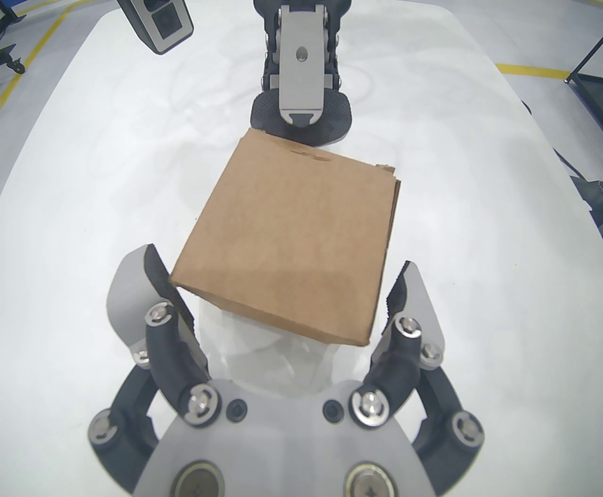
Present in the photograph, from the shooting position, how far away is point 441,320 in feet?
0.534

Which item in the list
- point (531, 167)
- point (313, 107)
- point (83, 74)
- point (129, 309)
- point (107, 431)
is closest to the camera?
point (107, 431)

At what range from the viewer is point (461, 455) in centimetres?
5.5

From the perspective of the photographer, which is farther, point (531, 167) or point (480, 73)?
point (480, 73)

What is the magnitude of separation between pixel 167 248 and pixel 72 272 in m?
0.079

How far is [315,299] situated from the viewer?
0.301 ft

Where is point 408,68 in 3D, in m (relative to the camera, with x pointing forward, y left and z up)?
(0.277, -0.156, 0.239)

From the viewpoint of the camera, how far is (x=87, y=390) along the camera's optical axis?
0.142 metres

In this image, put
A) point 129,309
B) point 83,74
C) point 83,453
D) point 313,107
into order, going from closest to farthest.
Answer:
point 129,309
point 313,107
point 83,453
point 83,74

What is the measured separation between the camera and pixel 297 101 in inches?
4.15

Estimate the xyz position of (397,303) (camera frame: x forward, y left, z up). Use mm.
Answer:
(101, -50, -23)

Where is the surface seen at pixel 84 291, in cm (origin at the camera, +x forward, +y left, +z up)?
(16.6, 15.7, -3.0)

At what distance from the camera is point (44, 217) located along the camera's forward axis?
0.189m

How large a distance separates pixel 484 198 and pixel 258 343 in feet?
0.790

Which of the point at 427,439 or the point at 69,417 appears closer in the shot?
the point at 427,439

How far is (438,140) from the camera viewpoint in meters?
0.231

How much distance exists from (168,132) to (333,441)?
278 mm

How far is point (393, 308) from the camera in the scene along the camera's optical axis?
10.3 centimetres

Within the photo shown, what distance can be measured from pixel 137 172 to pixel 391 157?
246 millimetres

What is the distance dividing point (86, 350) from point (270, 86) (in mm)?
225

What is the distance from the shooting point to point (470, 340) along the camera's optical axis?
0.517 ft

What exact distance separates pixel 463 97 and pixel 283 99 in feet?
0.959
